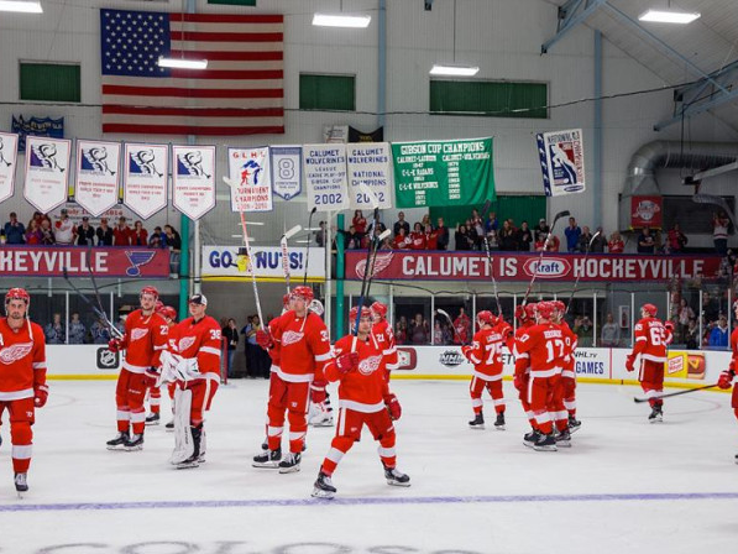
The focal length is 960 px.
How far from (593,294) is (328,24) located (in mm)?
11089

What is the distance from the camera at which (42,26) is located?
27.0 m

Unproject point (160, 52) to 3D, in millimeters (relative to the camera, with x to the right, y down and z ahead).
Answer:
(-5780, -6211, 26755)

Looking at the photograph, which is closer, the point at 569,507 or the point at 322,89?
the point at 569,507

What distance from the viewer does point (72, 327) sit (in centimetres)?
2329

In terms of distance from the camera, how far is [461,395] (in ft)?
61.7

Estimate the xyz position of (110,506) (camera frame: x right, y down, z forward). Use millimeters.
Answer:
(-2001, 1777, 7499)

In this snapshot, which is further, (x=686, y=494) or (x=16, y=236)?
(x=16, y=236)

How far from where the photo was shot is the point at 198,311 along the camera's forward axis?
32.8ft

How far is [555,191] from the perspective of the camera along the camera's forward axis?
21998 mm

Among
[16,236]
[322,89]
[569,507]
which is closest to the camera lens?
[569,507]

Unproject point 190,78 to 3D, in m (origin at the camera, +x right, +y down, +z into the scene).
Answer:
(-4.94, -5.51, 26.83)

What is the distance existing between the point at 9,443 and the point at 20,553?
572 centimetres

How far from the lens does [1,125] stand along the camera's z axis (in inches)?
1057

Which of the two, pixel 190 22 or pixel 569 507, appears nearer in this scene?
pixel 569 507

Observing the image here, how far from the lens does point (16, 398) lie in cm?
786

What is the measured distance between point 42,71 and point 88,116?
1782 mm

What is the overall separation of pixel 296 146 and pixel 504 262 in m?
6.94

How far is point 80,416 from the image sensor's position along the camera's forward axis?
14427mm

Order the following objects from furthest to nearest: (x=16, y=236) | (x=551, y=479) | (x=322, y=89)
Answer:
(x=322, y=89) > (x=16, y=236) > (x=551, y=479)

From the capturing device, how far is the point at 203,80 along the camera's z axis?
87.8ft

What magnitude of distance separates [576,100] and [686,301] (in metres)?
9.14

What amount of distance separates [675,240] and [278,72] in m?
12.2
